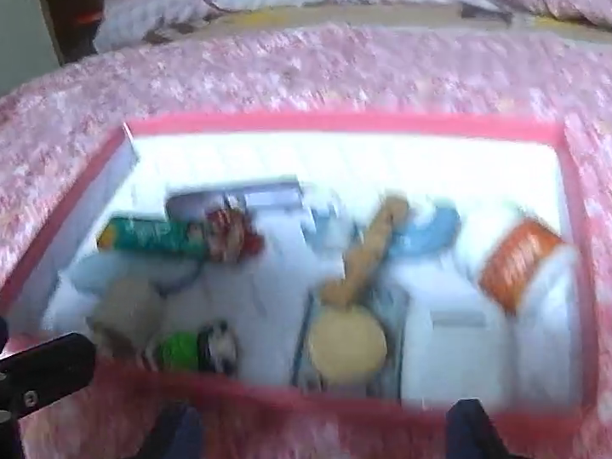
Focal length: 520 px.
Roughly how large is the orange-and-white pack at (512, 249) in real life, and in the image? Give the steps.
True size ≈ 3.8 cm
Edges: (478, 287), (540, 219)
Apparent size = sqrt((540 - 478)^2 + (287 - 219)^2) = 92 px
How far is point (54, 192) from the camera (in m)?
0.344
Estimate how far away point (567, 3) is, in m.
0.589
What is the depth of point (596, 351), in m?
0.173
